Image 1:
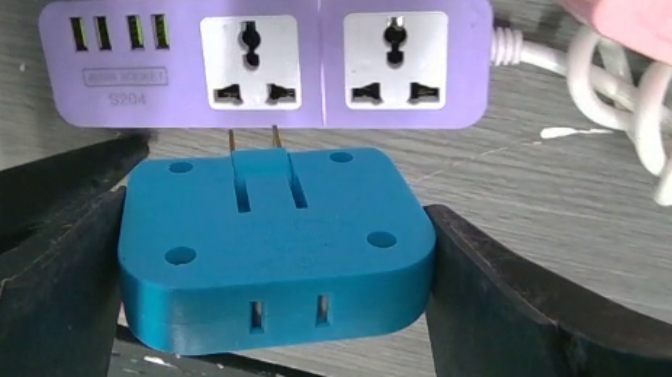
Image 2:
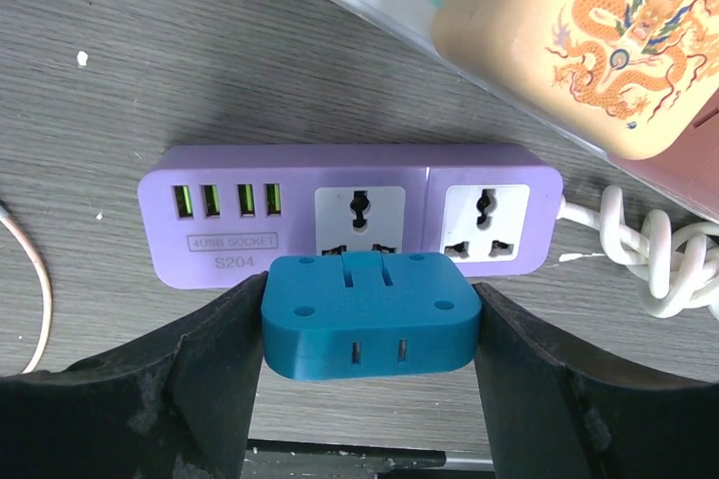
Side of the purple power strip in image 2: left.
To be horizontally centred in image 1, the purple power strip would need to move right.
